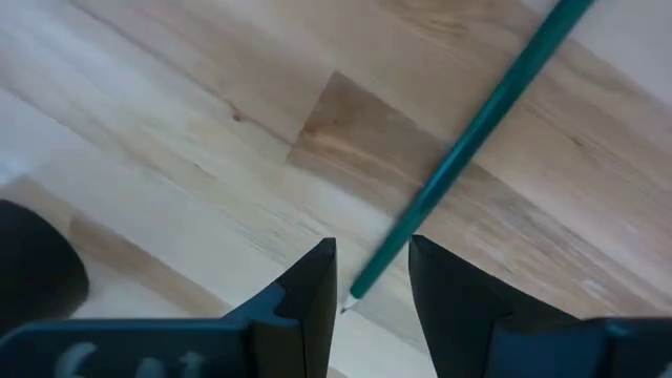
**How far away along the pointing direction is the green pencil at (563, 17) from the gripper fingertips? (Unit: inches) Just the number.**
0.5

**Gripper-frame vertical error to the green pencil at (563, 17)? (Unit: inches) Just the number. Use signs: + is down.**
-2.7

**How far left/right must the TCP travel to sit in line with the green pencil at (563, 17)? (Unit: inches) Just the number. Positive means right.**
2.2

